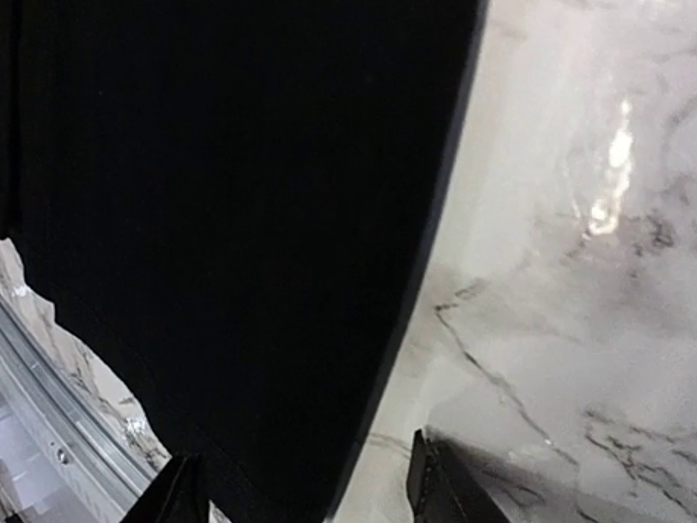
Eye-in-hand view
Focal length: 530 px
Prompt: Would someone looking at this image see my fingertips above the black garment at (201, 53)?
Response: no

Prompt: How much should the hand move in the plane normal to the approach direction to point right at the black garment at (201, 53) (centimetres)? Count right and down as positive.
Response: [-2.1, -7.2]

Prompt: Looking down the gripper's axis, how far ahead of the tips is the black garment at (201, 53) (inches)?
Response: 1.8

